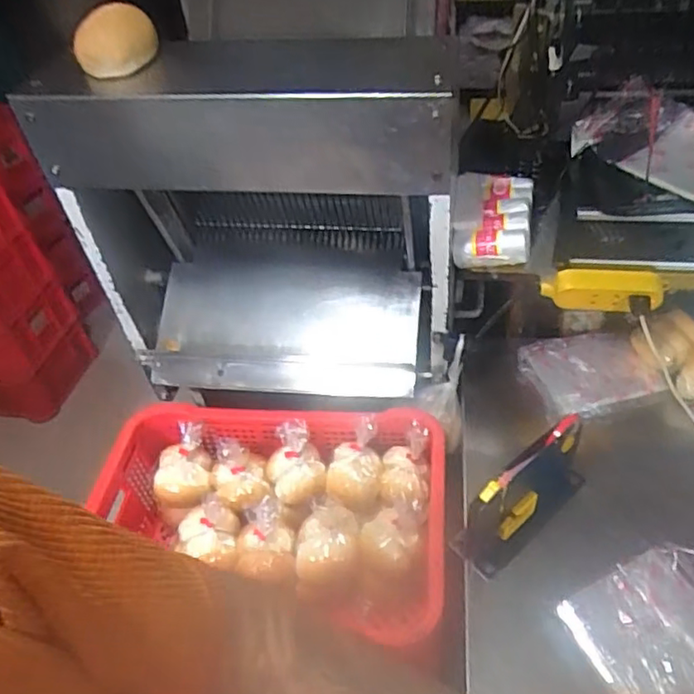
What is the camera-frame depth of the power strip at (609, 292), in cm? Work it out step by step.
Opposite edges: (539, 288), (665, 292)
True size across the view ≈ 18.4 cm
Size in the image = √((665 − 539)² + (292 − 288)²) = 126 px
Focal length ≈ 610 px
Distance = focal length × true size ÷ size in the image = 610 × 18.4 ÷ 126 = 89.1 cm
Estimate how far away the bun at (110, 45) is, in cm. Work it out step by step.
Opposite edges: (72, 40), (159, 40)
True size across the view ≈ 11.3 cm
Size in the image = 159 − 72 = 87 px
Distance = focal length × true size ÷ size in the image = 610 × 11.3 ÷ 87 = 79.2 cm
